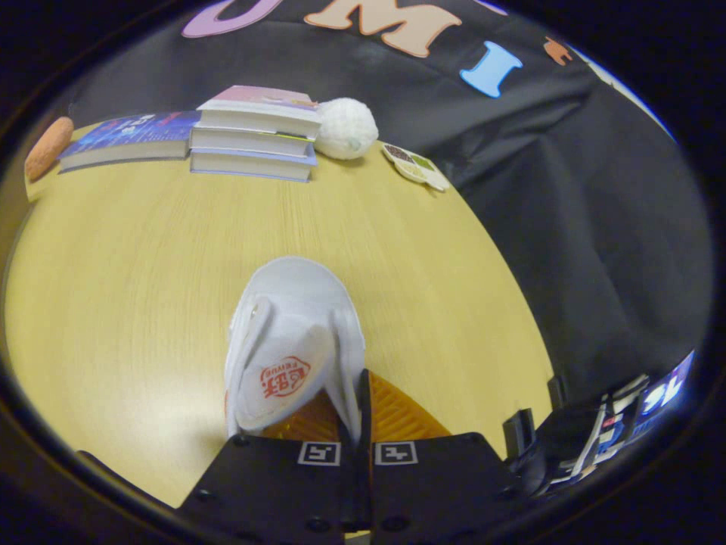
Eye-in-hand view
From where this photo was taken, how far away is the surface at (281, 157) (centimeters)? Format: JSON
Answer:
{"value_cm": 28.5}
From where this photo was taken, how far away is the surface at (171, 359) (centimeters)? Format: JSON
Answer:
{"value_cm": 13.1}
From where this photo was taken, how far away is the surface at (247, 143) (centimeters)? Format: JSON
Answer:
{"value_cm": 24.9}
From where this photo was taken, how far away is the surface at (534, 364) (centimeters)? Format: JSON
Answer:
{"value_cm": 29.2}
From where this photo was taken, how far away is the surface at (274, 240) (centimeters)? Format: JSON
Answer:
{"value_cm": 24.5}
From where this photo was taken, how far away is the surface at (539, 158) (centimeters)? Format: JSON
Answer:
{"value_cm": 66.9}
